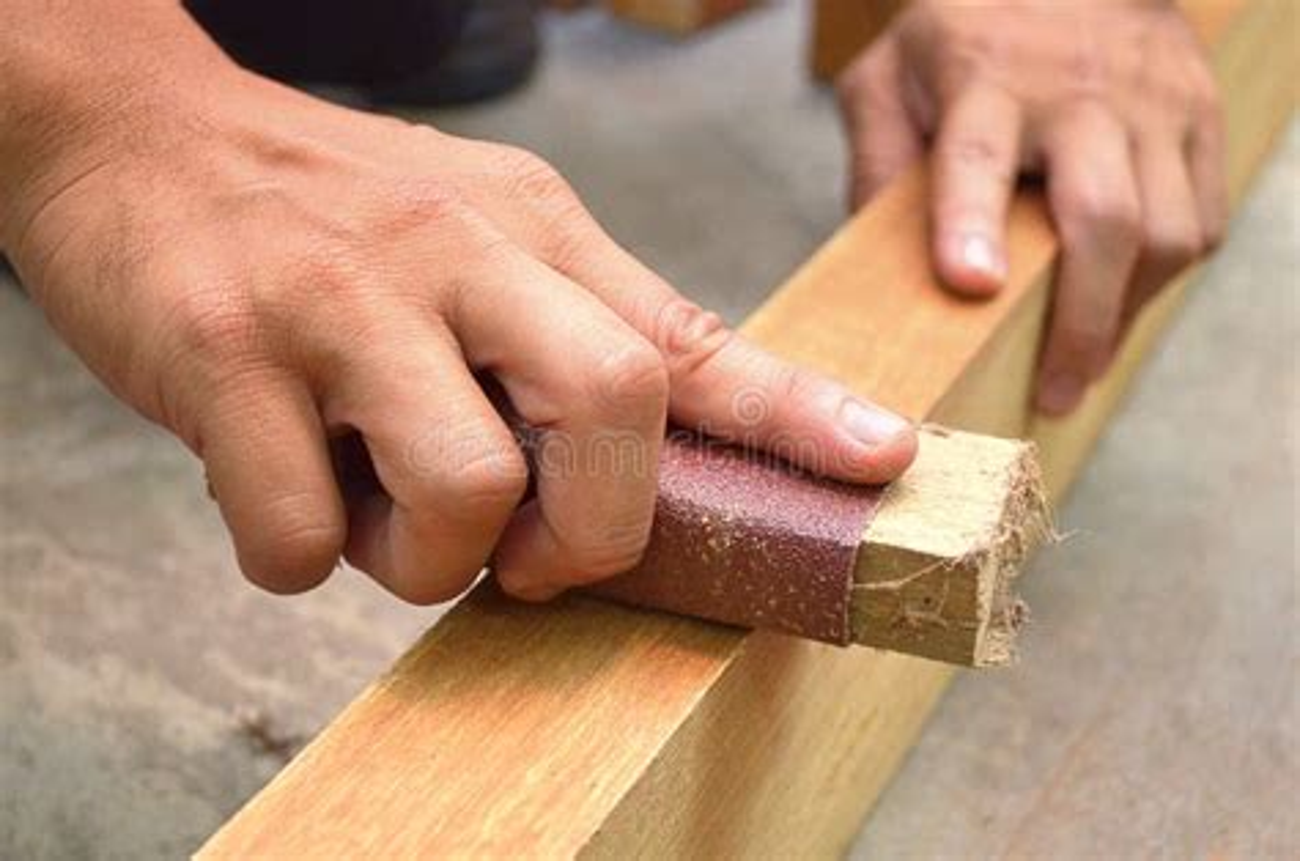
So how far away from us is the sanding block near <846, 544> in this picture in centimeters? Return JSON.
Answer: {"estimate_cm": 41.2}
